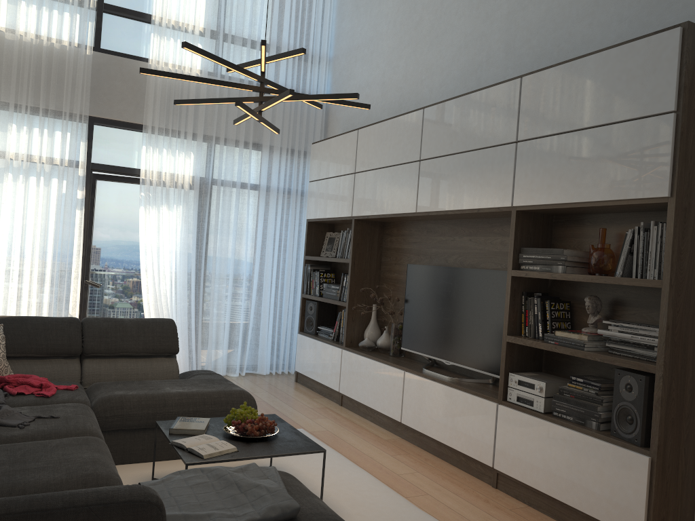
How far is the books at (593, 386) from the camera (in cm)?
326.1
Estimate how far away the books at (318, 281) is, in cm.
614.7
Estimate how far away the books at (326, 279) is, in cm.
599.1
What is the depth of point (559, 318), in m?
3.486
